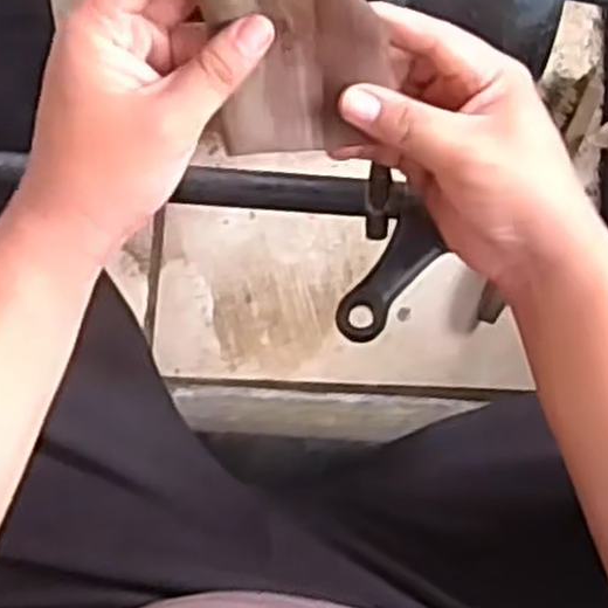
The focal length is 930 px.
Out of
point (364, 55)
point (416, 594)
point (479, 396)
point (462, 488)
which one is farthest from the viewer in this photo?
point (479, 396)

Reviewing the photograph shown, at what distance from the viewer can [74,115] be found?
16.14 inches

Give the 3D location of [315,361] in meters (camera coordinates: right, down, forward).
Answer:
(0.013, 0.049, 0.864)

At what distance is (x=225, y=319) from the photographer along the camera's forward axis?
0.866 metres

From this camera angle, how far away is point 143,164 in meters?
0.418

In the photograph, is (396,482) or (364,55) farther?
(396,482)

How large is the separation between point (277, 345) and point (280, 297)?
4.2 cm

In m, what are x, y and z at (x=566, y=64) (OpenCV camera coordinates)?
(0.242, -0.220, 0.821)

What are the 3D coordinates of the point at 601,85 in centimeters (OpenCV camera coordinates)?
(26.6, -19.4, 79.2)

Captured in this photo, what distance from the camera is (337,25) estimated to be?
16.24 inches

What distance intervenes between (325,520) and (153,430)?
0.109 metres

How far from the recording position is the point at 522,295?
45.9cm

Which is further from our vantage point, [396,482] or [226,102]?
[396,482]

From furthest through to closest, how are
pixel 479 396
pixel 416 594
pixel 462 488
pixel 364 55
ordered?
pixel 479 396
pixel 462 488
pixel 416 594
pixel 364 55

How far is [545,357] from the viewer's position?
46.3 cm

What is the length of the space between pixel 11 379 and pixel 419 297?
470 mm

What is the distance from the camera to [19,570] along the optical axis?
48.5cm

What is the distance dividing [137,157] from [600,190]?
0.524m

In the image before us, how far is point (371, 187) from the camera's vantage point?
0.515 meters

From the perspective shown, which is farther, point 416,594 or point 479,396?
point 479,396

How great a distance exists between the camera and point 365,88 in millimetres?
416

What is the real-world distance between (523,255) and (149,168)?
0.581ft

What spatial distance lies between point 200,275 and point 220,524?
1.199ft
